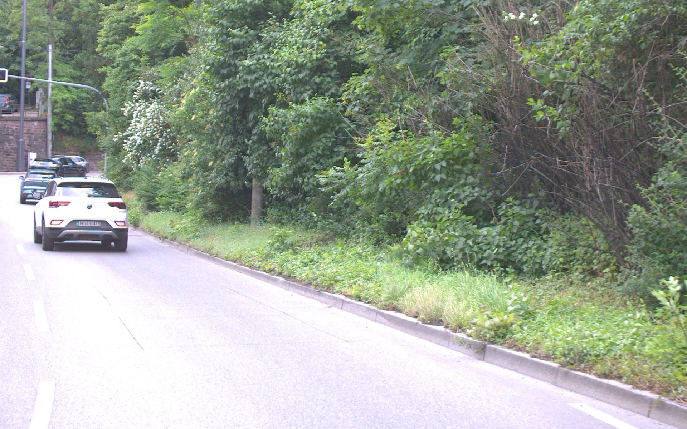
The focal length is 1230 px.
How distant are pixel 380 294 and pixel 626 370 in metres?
6.04

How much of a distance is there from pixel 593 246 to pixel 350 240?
24.0 feet

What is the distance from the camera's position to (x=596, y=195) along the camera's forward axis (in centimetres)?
1299

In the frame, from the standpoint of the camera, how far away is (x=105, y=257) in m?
24.1

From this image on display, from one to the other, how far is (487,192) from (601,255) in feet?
7.23

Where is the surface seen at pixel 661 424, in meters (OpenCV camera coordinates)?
(2.06, 1.37, 7.87)

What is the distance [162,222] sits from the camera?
33450 millimetres

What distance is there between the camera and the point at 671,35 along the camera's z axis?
11.9m

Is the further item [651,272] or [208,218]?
[208,218]

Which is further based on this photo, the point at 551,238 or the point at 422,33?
the point at 422,33

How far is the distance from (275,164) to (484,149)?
9.89 metres

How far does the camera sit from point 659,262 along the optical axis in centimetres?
1092

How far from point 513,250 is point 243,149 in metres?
12.9

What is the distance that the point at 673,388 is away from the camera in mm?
7948

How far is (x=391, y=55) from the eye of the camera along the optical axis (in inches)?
744

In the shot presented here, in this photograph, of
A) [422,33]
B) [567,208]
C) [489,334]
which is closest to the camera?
[489,334]

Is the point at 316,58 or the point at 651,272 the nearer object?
the point at 651,272

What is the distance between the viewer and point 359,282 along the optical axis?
627 inches

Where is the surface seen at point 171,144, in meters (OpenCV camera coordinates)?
(-5.62, -2.15, 40.68)

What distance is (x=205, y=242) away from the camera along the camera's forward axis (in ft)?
87.3

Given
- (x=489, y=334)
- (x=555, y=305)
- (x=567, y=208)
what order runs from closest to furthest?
(x=489, y=334)
(x=555, y=305)
(x=567, y=208)

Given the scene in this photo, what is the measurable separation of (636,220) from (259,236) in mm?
12479

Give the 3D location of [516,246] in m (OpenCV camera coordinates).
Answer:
(2.12, 0.43, 14.84)
